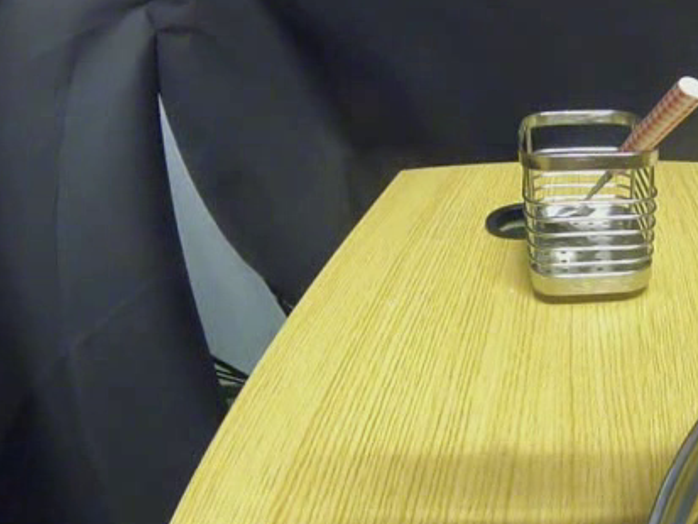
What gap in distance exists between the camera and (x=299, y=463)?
6.92 inches

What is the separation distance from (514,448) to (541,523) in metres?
0.03

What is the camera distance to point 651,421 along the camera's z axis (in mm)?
150

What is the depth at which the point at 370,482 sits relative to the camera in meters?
0.16

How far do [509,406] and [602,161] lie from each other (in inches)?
4.53

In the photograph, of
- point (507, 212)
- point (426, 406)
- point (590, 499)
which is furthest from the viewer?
point (507, 212)

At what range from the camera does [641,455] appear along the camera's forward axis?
14.0 cm

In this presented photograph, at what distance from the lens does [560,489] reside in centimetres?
13.8

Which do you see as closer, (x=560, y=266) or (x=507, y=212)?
(x=560, y=266)

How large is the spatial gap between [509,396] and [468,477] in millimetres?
40

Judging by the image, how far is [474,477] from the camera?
0.15 m

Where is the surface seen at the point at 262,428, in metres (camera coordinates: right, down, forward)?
(-0.035, 0.068, 0.196)

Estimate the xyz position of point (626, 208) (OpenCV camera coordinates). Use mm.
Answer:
(110, -29, 200)

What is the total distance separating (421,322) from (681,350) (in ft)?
0.36

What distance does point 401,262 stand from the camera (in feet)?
0.90

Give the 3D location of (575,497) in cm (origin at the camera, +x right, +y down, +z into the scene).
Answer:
(6.4, 7.8, 13.3)

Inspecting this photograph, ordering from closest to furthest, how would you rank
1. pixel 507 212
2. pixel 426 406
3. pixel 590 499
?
pixel 590 499
pixel 426 406
pixel 507 212

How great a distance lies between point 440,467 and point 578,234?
0.12 meters

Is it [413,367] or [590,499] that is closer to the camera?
[590,499]

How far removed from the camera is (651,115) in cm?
17.5

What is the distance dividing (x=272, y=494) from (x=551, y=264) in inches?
5.84

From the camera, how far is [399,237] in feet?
0.98

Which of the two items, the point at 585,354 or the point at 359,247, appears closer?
the point at 585,354
